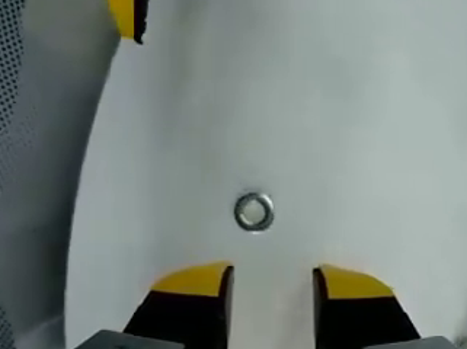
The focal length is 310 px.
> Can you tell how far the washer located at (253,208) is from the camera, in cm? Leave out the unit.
14.6
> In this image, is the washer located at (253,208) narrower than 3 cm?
yes
